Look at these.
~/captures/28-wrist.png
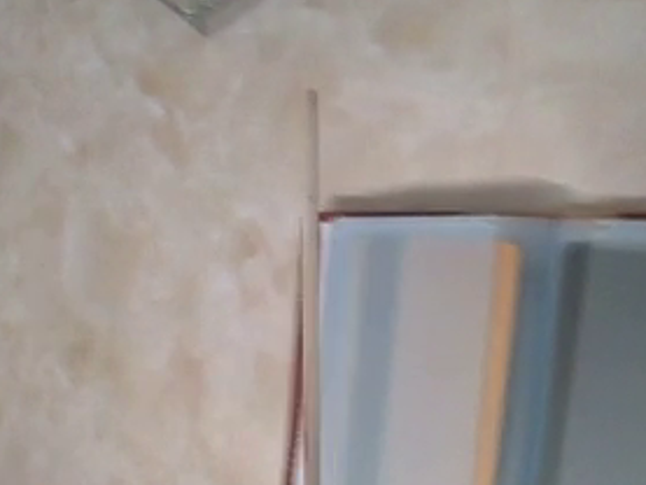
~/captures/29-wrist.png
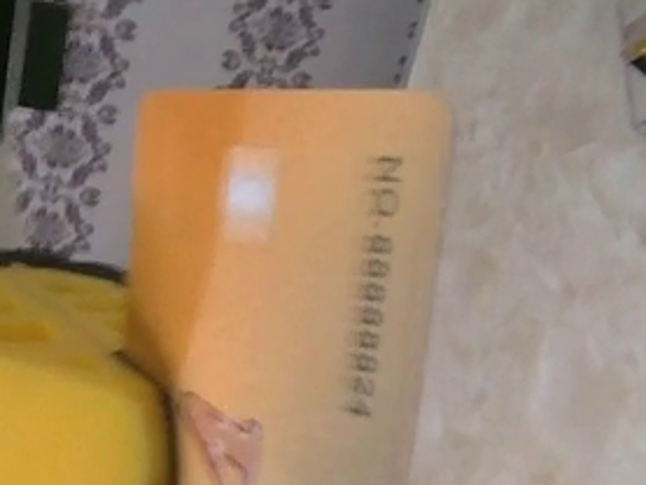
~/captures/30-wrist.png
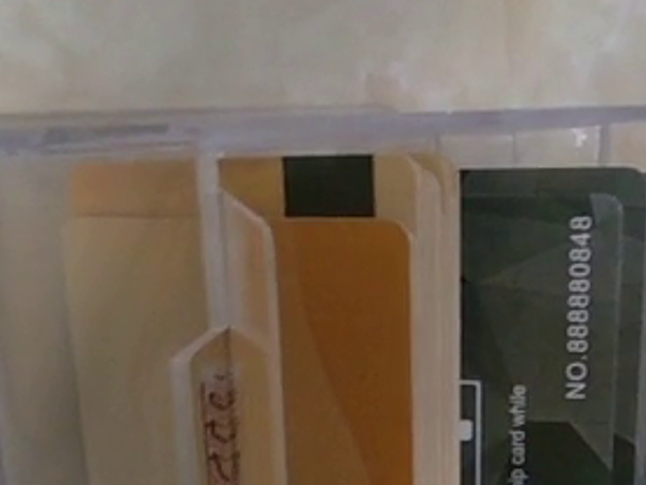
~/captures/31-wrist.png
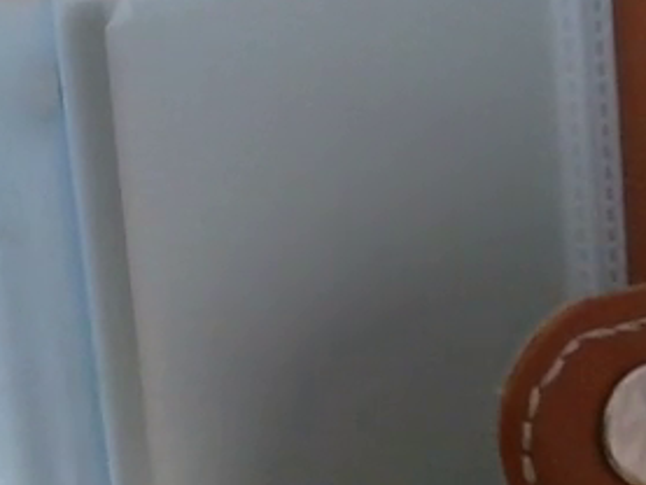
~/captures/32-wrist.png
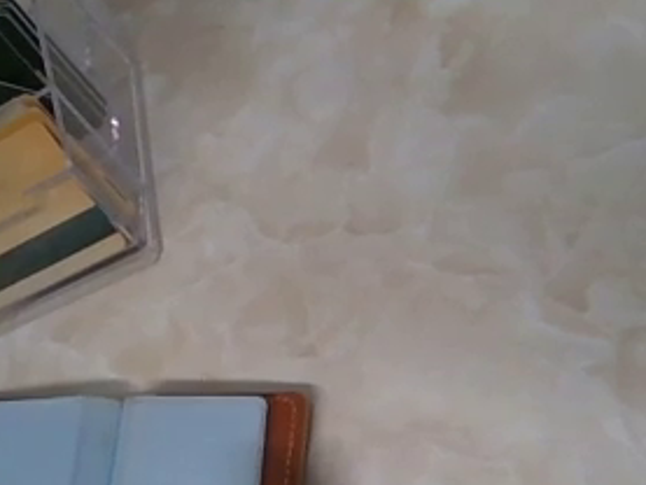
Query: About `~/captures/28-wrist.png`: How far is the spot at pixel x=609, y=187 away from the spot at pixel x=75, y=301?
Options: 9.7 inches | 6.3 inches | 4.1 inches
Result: 9.7 inches
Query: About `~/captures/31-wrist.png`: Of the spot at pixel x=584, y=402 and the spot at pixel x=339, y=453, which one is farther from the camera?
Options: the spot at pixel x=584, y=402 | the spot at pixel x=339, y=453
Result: the spot at pixel x=339, y=453
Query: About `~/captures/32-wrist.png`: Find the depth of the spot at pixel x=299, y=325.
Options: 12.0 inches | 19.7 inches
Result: 12.0 inches
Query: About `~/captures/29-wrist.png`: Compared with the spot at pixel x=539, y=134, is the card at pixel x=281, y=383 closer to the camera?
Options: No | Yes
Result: Yes
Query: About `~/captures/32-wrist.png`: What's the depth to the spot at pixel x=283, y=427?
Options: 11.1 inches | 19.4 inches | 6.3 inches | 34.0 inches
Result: 11.1 inches
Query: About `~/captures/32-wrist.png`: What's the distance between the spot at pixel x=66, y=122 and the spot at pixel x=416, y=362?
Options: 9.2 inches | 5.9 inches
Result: 5.9 inches
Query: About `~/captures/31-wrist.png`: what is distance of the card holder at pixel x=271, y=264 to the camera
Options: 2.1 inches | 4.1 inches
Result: 4.1 inches
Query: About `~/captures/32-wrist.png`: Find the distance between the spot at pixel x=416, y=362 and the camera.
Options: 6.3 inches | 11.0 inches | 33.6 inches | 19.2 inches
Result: 11.0 inches
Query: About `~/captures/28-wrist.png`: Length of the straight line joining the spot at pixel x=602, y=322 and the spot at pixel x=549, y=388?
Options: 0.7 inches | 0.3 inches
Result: 0.7 inches
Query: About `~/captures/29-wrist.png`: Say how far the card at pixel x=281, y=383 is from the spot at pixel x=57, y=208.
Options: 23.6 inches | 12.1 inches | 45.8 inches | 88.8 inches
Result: 23.6 inches
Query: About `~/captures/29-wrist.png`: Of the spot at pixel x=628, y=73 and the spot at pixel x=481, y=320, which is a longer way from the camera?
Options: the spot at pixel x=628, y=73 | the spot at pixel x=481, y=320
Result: the spot at pixel x=481, y=320
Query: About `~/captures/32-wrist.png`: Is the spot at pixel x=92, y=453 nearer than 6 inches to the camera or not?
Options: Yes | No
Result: No
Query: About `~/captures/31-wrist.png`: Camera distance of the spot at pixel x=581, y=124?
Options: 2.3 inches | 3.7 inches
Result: 3.7 inches
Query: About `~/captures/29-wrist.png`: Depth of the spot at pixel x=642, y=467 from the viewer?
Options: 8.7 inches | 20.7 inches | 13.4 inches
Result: 13.4 inches
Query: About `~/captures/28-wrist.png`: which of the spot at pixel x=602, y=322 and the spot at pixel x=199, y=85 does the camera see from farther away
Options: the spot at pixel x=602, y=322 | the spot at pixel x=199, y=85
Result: the spot at pixel x=199, y=85
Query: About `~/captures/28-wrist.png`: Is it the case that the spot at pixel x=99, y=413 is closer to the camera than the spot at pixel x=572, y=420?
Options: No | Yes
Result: No
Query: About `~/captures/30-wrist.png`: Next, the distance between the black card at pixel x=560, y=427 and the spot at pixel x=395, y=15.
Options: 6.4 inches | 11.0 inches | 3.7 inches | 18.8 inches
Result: 3.7 inches
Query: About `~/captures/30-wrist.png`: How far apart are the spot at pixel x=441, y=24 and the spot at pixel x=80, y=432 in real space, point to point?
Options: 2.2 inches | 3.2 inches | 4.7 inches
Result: 4.7 inches
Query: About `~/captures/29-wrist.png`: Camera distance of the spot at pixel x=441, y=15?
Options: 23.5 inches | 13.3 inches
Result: 23.5 inches
